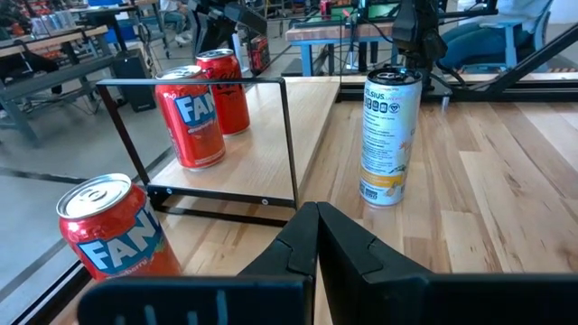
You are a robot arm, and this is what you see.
[INFO] further back: the spot at pixel (502, 160) or the spot at pixel (55, 34): The spot at pixel (55, 34).
[INFO] extra camera distance the spot at pixel (416, 174) compared to the spot at pixel (484, 217): 3.1 inches.
[INFO] range to the spot at pixel (85, 24): 133.9 inches.
[INFO] closer to camera (the spot at pixel (102, 173) vs the spot at pixel (201, 53)): The spot at pixel (201, 53).
[INFO] true distance the spot at pixel (502, 160) to the spot at pixel (102, 173): 100.4 inches.
[INFO] the spot at pixel (484, 217) to the spot at pixel (201, 53) straight line: 16.8 inches.
[INFO] 3D dist the spot at pixel (416, 174) to the spot at pixel (55, 34): 153.0 inches.
